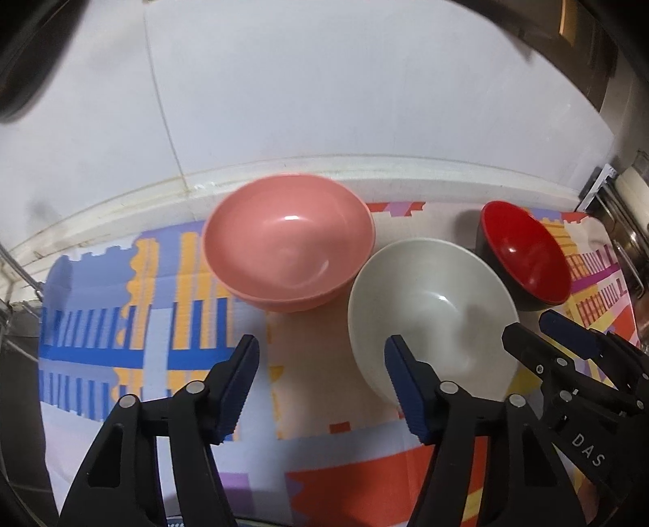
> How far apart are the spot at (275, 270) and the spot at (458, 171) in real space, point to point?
240mm
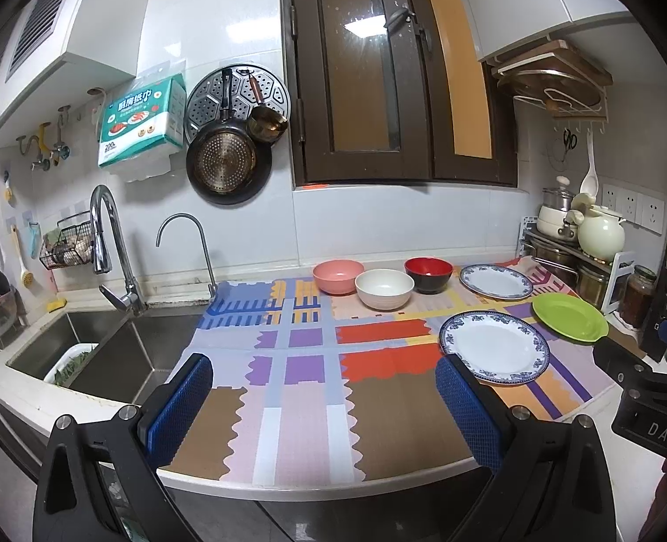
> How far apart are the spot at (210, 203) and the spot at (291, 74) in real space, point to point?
418mm
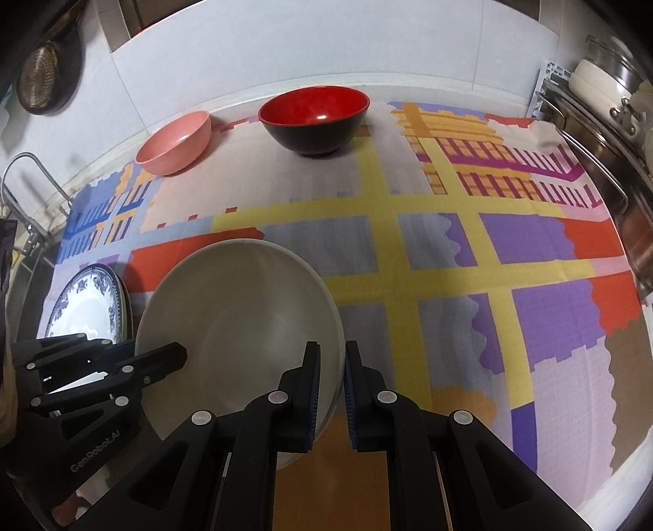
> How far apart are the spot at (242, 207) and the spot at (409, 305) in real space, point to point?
184mm
